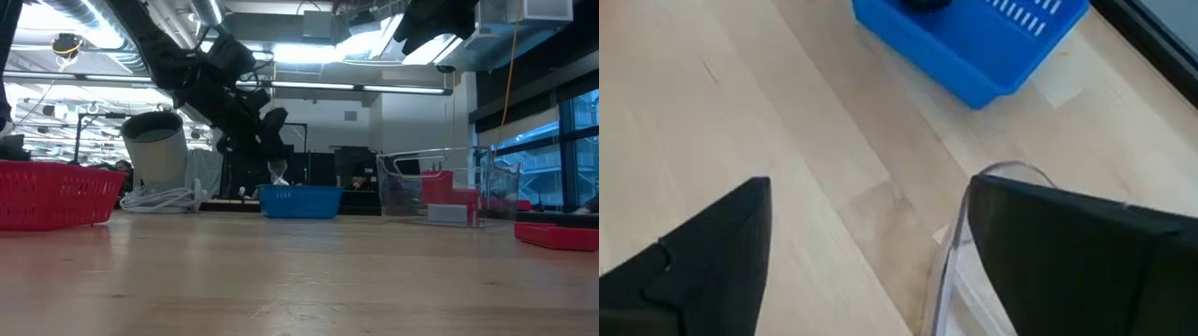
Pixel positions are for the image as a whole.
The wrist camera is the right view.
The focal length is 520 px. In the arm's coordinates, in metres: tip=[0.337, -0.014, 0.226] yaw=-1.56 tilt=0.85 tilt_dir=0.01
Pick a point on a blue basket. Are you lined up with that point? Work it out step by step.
Blue basket: at (998, 18)
Spot straight below the gripper: (841, 326)
Gap right in the picture ≈ 0.132 m
Gap up in the picture ≈ 0.240 m
Picture right, in the arm's axes = (cos(yaw), sin(yaw)) = (cos(-1.56), sin(-1.56)) = (0.011, -1.000)
Picture up, in the arm's axes = (-sin(yaw), cos(yaw)) = (1.000, 0.011)
Move = gap right × picture right + gap up × picture up = 0.132 × (0.011, -1.000) + 0.240 × (1.000, 0.011) = (0.241, -0.129) m
Goal = tip + move = (0.337, -0.014) + (0.241, -0.129) = (0.578, -0.143) m
Distance to move = √(0.241² + (-0.129)²) = 0.273 m
Lined up (within 0.02 m)? 0.273 ≥ 0.02, so no
